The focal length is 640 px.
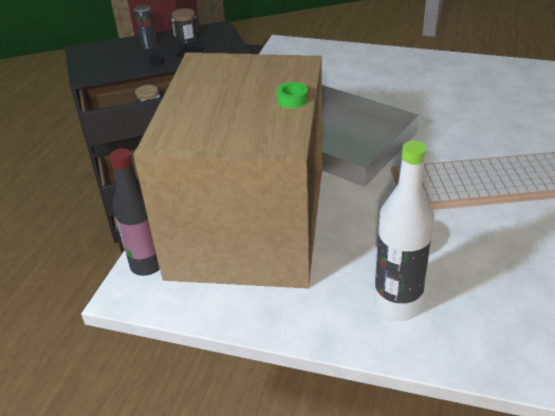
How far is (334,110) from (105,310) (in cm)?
70.9

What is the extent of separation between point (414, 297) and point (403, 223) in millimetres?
151

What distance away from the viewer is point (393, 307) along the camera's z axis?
970mm

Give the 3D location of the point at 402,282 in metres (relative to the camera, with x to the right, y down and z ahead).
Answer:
(0.183, 0.109, 0.931)

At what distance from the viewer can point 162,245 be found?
3.358 feet

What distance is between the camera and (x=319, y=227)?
116.1 centimetres

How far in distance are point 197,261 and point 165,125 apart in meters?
0.226

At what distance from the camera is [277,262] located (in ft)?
3.336

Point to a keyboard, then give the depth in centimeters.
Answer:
(500, 180), 122.1 centimeters

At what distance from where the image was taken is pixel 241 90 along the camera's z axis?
40.93 inches

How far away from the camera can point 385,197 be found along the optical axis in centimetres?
121.7

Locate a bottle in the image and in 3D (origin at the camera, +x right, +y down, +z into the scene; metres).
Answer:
(404, 241), at (0.176, 0.046, 0.879)

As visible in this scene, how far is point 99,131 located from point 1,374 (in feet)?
2.535

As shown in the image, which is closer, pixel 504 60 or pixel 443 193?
pixel 443 193

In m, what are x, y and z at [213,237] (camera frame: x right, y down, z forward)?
(-0.100, 0.045, 0.998)

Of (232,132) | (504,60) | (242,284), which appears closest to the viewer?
(232,132)

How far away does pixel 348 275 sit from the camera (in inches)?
42.01

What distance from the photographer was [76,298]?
213.2cm
